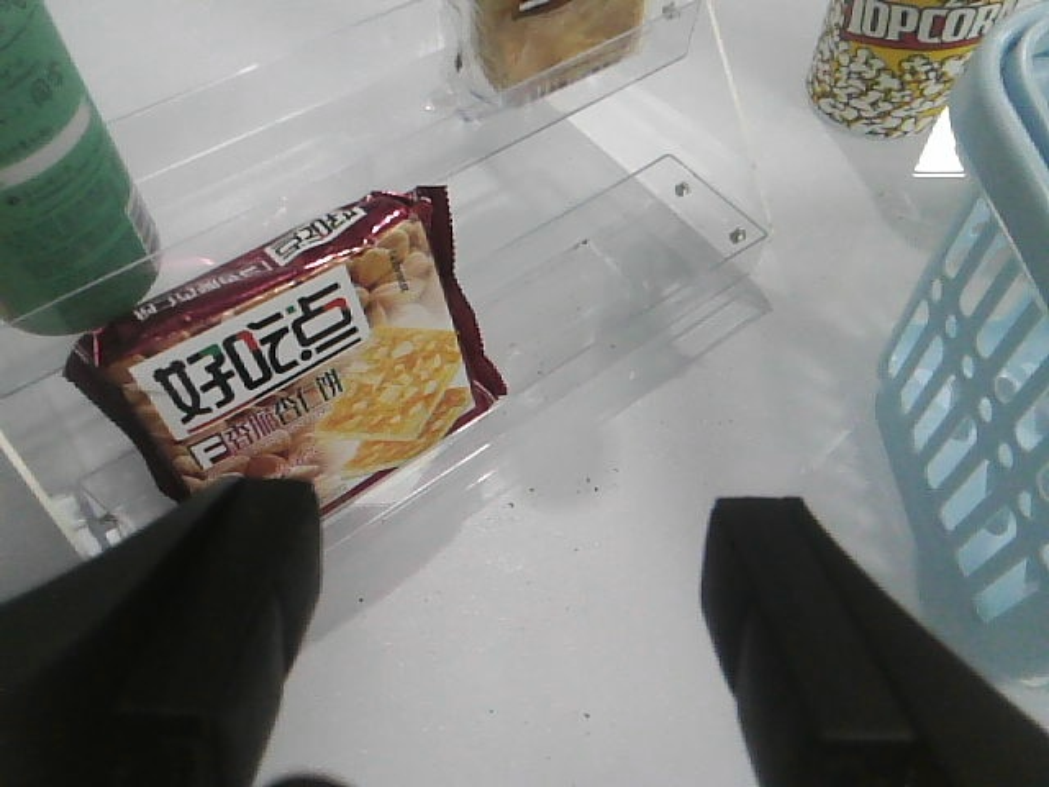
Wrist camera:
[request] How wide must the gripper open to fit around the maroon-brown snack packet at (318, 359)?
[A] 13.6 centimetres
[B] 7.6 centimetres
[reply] [A]
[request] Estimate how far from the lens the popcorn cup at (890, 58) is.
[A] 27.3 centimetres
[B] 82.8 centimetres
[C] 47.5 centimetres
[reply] [C]
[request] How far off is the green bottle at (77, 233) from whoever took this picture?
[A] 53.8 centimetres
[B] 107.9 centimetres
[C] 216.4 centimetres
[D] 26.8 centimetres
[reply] [D]
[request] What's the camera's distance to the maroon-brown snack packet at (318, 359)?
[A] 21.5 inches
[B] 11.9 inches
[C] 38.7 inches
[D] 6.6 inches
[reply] [B]
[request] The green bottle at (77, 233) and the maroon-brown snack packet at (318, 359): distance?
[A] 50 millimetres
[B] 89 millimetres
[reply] [B]
